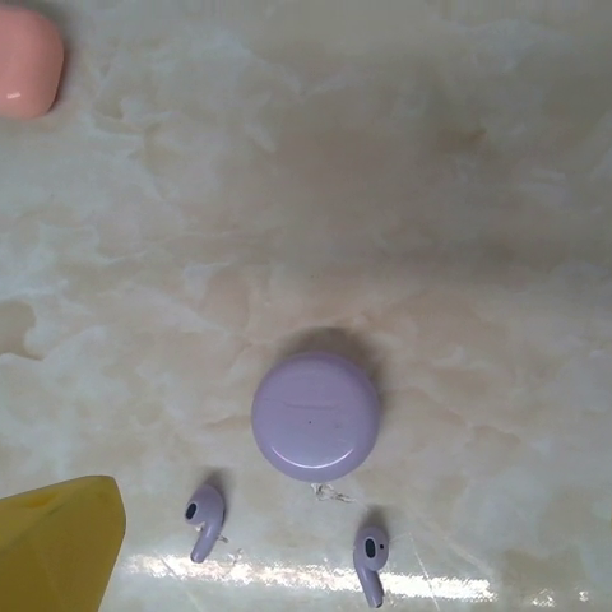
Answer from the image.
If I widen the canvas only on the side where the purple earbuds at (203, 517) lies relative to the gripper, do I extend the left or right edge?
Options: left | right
left
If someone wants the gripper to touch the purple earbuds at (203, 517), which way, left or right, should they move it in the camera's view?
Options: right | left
left
